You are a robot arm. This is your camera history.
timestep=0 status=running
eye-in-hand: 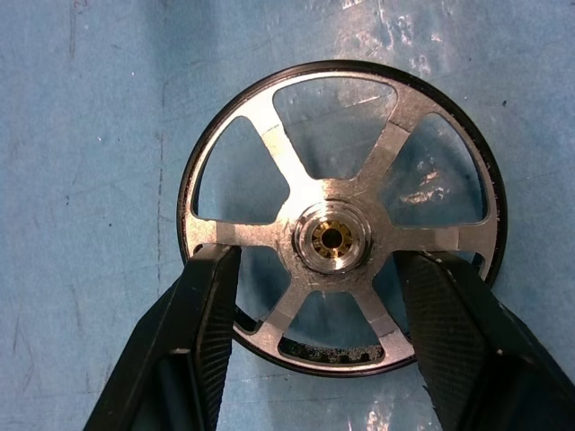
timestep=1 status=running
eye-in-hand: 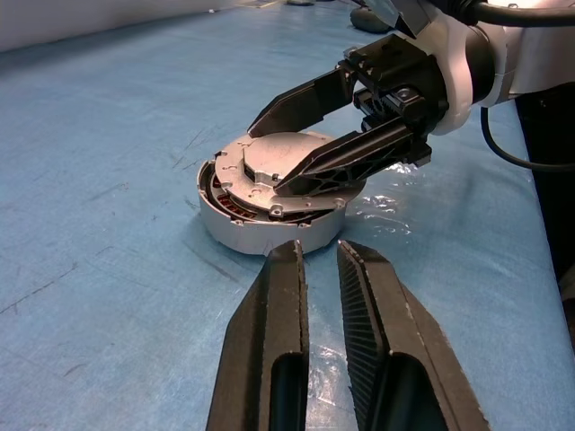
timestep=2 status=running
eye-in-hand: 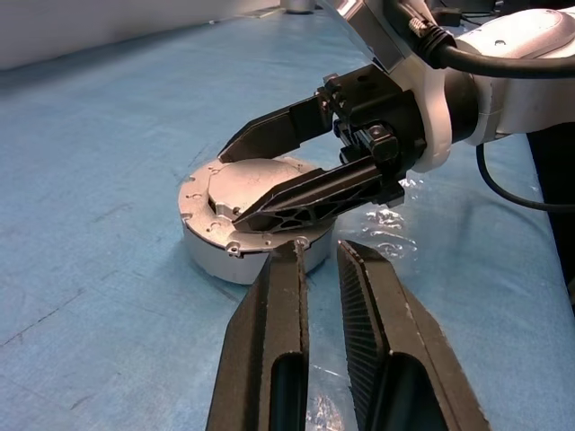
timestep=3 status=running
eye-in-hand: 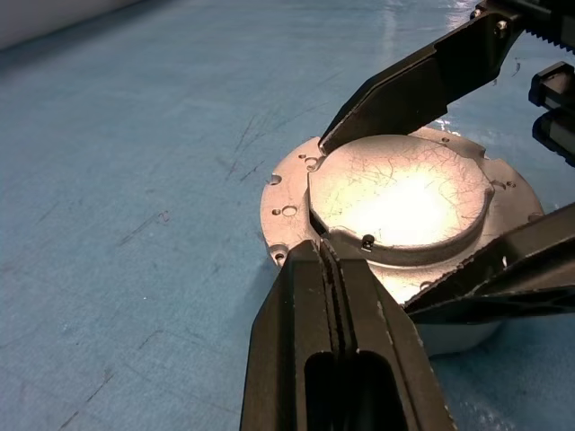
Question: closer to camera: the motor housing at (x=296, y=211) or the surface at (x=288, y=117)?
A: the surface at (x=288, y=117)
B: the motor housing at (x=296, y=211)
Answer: B

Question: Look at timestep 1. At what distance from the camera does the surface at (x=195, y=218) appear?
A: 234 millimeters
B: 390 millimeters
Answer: A

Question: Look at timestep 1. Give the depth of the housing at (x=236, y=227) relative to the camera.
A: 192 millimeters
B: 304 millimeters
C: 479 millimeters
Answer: A

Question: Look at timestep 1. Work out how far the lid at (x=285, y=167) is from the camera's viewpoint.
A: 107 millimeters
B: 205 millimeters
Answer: B

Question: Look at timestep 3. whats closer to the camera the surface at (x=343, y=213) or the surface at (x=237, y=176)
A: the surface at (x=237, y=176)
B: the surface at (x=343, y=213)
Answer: B

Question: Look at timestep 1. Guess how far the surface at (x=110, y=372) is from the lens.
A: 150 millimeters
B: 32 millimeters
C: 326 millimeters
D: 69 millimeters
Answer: A

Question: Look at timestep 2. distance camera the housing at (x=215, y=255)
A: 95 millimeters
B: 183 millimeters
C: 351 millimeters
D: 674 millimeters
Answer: B

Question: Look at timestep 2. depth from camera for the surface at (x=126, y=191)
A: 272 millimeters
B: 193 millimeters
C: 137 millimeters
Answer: A

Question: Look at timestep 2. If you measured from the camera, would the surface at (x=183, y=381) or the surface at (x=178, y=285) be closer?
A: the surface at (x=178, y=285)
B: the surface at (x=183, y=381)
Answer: B

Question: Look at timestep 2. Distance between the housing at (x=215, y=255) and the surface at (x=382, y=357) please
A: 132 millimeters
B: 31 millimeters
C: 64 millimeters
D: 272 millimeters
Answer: A

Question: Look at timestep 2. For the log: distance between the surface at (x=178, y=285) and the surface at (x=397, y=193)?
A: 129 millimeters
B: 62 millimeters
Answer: A

